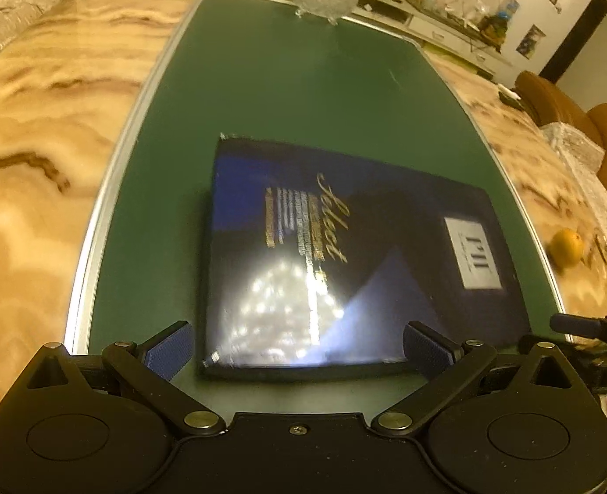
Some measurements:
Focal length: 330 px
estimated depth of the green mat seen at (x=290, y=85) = 15.8 inches
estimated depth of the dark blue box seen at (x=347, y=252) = 8.3 inches
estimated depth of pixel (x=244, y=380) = 8.0 inches
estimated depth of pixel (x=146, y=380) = 2.8 inches
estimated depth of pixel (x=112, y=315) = 7.8 inches
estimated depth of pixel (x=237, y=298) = 6.8 inches
